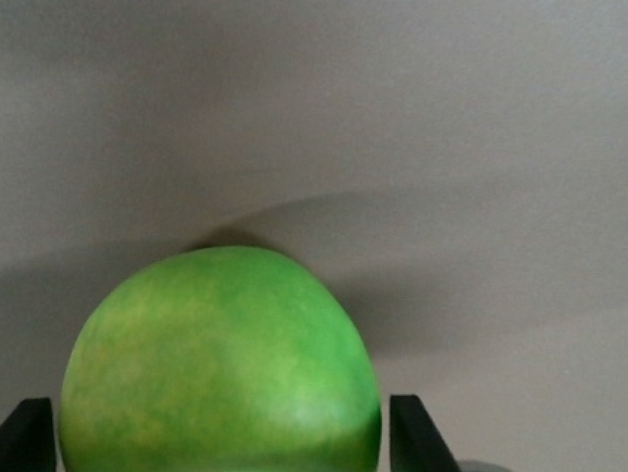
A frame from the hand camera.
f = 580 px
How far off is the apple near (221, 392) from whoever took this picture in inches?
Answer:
It's about 4.9 inches away.
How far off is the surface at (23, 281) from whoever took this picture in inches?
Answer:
It's about 6.9 inches away.
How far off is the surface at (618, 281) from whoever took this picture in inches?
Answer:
It's about 7.8 inches away.
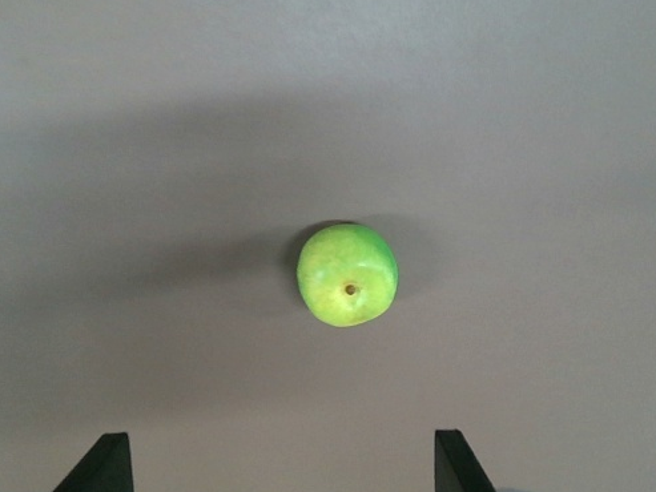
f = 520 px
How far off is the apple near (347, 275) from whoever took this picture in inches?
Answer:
It's about 15.7 inches away.
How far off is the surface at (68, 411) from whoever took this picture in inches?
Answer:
It's about 19.8 inches away.
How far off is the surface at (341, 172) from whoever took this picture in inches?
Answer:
It's about 17.1 inches away.
